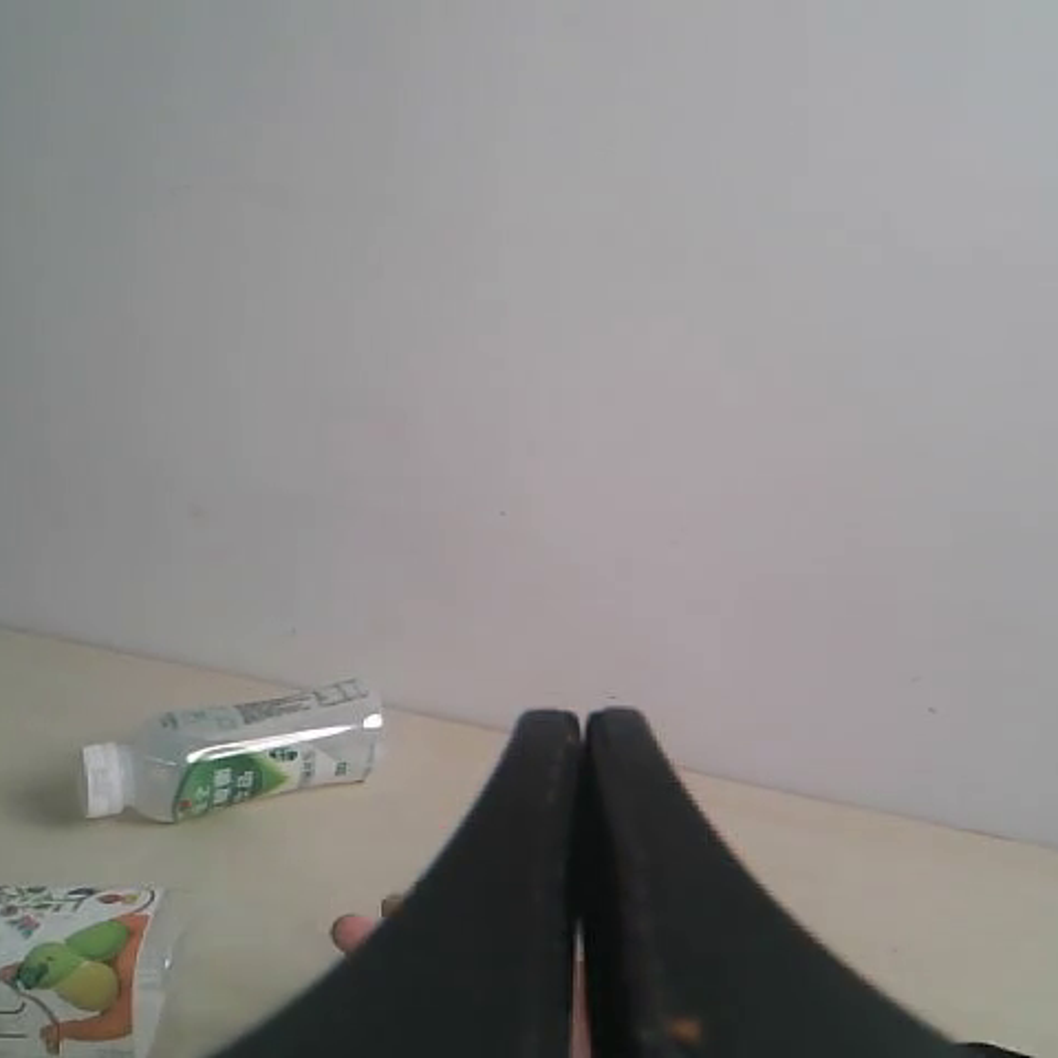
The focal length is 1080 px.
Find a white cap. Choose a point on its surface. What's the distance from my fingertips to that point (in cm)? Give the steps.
Where the fingertips would meet: pixel (571, 774), depth ≈ 12.0 cm
White cap: pixel (106, 759), depth ≈ 61.8 cm
Ahead = object depth - fingertip depth = 61.8 - 12.0 = 49.8 cm
Right of the fingertips ≈ -26.5 cm
Down from the fingertips ≈ 12.3 cm
Straight-line distance = √(ahead² + right² + down²) = √(49.8² + (-26.5)² + 12.3²) = 57.7 cm
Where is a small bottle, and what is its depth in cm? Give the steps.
Pixel: (195, 761)
Edge pixels: (222, 706), (241, 801)
Apparent size = √((241 - 222)² + (801 - 706)²) = 97 px
Real size ≈ 5.7 cm
Depth = focal length × real size / apparent size = 1080 × 5.7 / 97 = 63.5 cm
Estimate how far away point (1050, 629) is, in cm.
67.4
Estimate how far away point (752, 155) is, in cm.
64.0
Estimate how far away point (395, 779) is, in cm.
70.9
